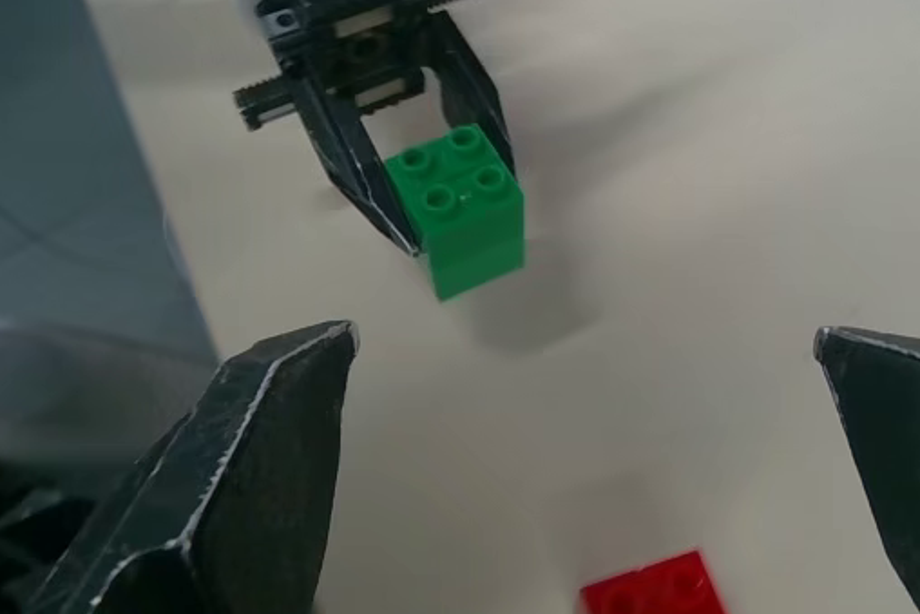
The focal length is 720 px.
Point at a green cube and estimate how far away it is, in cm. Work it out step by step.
Location: (460, 196)
Opposite edges: (416, 228), (518, 186)
Size in pixels = sqrt((518 - 416)**2 + (228 - 186)**2) = 110 px
Physical size ~ 3.3 cm
Distance from the camera = focal length * physical size / size in pixels = 720 * 3.3 / 110 = 21.6 cm
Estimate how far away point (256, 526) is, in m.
0.07
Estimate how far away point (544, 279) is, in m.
0.25
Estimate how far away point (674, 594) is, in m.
0.17
